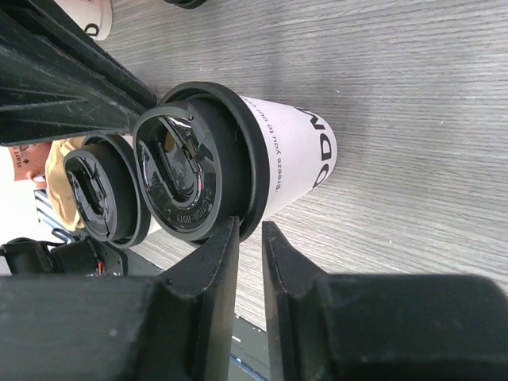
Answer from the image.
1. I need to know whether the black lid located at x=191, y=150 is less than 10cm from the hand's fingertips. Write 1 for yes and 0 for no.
1
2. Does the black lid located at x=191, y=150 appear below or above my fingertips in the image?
above
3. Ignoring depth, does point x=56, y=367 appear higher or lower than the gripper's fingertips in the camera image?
lower
